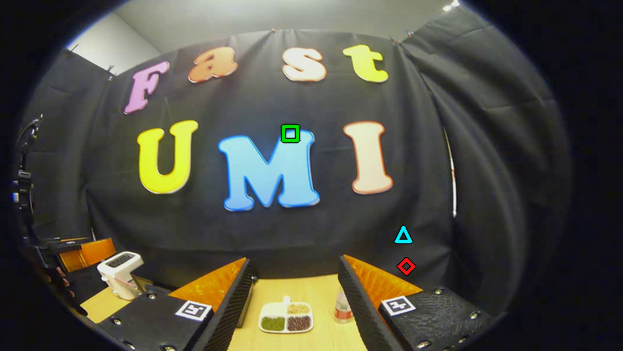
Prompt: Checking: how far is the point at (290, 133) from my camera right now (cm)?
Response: 73.0

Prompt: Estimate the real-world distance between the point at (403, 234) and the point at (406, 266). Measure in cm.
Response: 18.9

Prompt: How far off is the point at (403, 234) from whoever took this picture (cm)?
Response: 76.1

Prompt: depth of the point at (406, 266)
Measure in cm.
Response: 72.1

